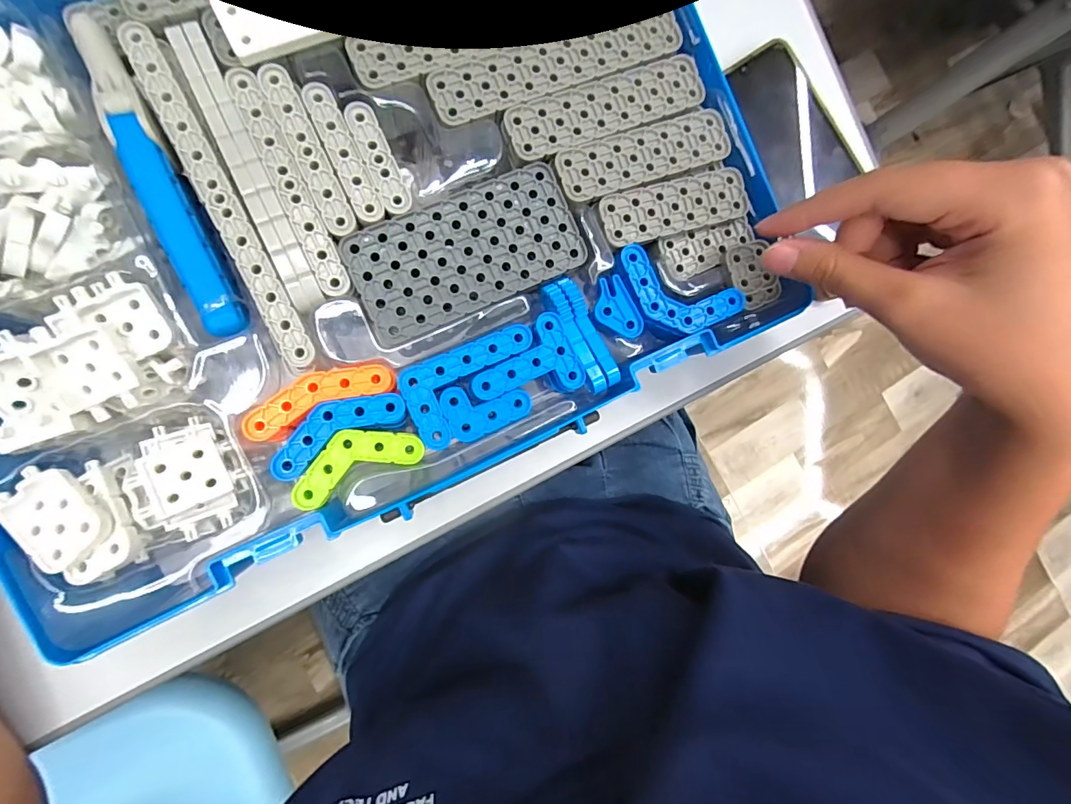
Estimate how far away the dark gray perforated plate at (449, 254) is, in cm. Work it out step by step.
Edge pixels: (359, 299), (570, 209)
Real span ≈ 10.1 cm
Apparent span = √((570 − 359)² + (299 − 209)²) = 229 px
Focal length ≈ 460 px
Distance from the camera = focal length × real span ÷ apparent span = 460 × 10.1 ÷ 229 = 20.3 cm
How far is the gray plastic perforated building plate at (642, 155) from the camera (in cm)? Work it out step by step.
Edge pixels: (560, 181), (727, 132)
Real span ≈ 8.2 cm
Apparent span = √((727 − 560)² + (181 − 132)²) = 174 px
Distance from the camera = focal length × real span ÷ apparent span = 460 × 8.2 ÷ 174 = 21.7 cm
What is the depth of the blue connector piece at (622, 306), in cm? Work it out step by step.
Edge pixels: (600, 277), (632, 339)
Real span ≈ 3.3 cm
Apparent span = √((632 − 600)² + (339 − 277)²) = 70 px
Distance from the camera = focal length × real span ÷ apparent span = 460 × 3.3 ÷ 70 = 21.7 cm
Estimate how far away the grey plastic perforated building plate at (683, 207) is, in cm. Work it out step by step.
Edge pixels: (602, 225), (745, 189)
Real span ≈ 7.1 cm
Apparent span = √((745 − 602)² + (225 − 189)²) = 147 px
Distance from the camera = focal length × real span ÷ apparent span = 460 × 7.1 ÷ 147 = 22.2 cm
